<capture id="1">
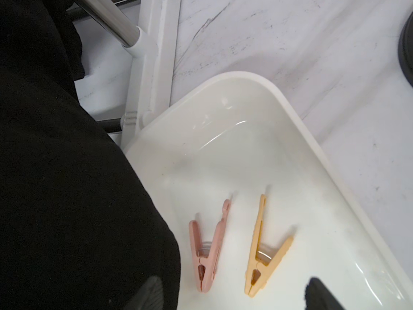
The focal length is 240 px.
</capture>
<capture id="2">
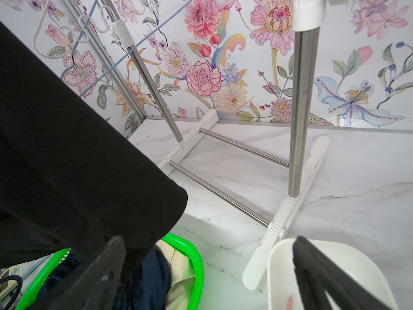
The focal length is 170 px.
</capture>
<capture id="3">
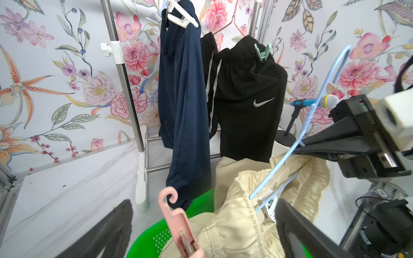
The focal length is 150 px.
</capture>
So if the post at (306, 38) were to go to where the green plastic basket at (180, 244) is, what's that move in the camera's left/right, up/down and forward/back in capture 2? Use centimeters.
15.2 cm to the left, then 27.9 cm down, then 16.4 cm forward.
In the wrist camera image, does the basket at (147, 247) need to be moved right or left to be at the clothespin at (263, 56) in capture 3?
Right.
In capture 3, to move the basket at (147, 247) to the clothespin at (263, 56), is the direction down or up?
Up.
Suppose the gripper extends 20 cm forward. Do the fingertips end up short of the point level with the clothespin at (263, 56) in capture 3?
Yes.
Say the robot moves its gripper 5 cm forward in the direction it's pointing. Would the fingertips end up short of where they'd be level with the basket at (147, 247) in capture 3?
Yes.
